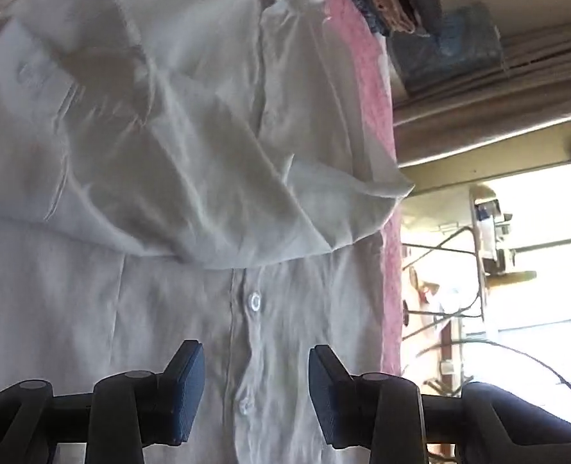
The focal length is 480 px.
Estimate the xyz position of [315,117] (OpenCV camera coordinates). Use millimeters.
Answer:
(26, -97, 398)

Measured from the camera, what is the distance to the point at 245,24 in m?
0.324

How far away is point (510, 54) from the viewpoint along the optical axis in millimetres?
1542

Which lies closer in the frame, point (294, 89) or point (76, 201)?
point (76, 201)

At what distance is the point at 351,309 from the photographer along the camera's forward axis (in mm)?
406

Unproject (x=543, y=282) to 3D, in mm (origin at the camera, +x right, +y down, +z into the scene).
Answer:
(1454, 277, 2408)

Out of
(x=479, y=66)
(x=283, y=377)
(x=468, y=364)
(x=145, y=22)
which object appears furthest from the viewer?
(x=468, y=364)

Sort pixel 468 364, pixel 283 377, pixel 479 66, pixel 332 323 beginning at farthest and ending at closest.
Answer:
pixel 468 364 → pixel 479 66 → pixel 332 323 → pixel 283 377

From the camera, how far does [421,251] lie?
7.283 ft

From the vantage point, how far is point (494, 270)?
6.069ft

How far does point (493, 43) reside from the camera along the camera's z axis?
1430mm

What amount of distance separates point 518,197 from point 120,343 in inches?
80.21

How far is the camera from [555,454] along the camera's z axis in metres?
0.064

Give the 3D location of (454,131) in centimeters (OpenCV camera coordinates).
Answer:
(60.9, -36.1, 162.0)

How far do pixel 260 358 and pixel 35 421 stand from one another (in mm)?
209

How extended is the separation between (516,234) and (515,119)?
82.1 centimetres

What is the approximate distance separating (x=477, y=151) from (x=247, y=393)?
179.0 cm

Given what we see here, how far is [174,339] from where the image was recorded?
8.57 inches

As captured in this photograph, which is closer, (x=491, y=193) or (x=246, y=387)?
(x=246, y=387)

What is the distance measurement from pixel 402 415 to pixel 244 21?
310 mm

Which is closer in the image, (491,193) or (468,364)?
(491,193)

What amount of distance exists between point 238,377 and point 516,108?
5.194 ft

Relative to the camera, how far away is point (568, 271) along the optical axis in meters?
2.309
